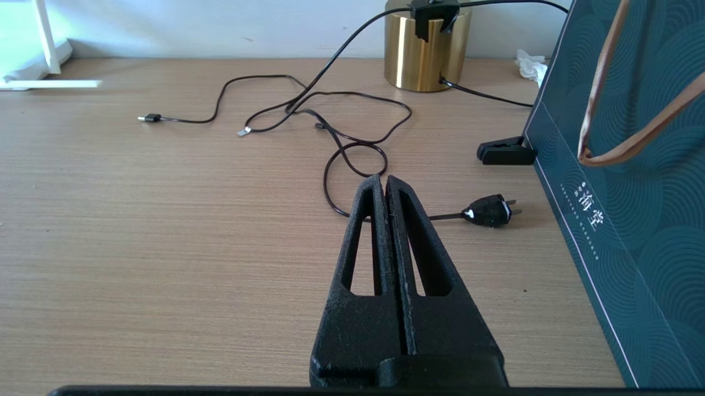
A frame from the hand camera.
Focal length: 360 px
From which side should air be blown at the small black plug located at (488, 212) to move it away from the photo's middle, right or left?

left

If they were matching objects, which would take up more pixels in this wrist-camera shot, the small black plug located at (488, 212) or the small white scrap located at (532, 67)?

the small black plug

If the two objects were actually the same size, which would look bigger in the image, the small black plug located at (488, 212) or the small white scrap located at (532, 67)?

the small black plug

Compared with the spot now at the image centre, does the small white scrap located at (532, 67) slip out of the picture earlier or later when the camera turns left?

earlier

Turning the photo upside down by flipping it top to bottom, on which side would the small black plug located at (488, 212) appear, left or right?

right

